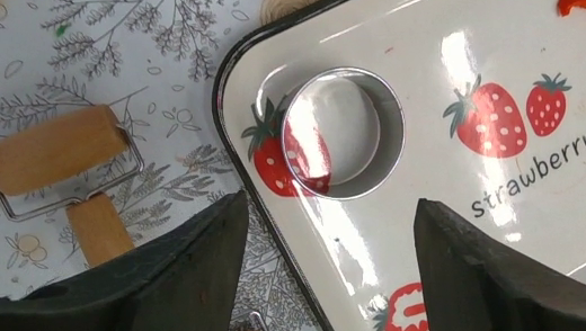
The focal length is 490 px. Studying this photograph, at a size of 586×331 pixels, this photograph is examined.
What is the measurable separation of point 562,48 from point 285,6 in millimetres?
191

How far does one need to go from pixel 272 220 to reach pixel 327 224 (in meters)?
0.04

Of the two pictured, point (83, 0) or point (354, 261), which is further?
point (354, 261)

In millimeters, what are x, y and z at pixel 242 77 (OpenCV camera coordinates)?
(-27, -50, 273)

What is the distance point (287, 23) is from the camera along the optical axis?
26.5 cm

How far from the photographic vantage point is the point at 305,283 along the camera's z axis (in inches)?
11.62

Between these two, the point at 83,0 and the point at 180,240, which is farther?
the point at 83,0

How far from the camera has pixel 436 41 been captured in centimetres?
29.5

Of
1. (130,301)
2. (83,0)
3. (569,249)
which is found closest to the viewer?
(130,301)

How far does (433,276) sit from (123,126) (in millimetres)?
192

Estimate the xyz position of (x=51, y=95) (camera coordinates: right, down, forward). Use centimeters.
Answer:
(-12.6, -3.7, 26.4)

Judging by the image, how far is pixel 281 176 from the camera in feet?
0.93

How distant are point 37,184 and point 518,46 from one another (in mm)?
292

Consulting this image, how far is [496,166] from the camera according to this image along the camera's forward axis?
0.31 meters

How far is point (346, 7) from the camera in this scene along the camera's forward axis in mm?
277

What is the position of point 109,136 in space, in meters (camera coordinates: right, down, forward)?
(-0.089, -0.014, 0.244)

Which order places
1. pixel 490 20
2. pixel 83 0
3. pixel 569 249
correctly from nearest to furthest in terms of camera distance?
pixel 83 0
pixel 490 20
pixel 569 249

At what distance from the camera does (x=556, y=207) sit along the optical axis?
0.33 meters

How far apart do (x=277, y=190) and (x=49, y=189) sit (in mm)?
121

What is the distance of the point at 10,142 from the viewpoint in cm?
24.2

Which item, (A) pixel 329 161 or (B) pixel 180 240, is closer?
(B) pixel 180 240

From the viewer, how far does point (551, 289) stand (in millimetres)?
75

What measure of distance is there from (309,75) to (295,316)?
14.8 cm
